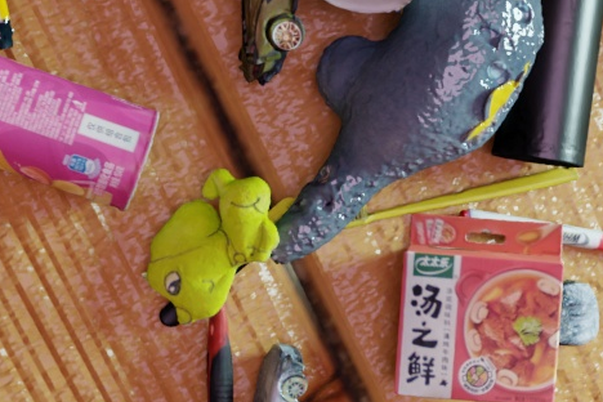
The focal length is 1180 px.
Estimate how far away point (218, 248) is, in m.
0.769
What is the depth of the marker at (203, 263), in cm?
81.0
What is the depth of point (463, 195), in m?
0.854
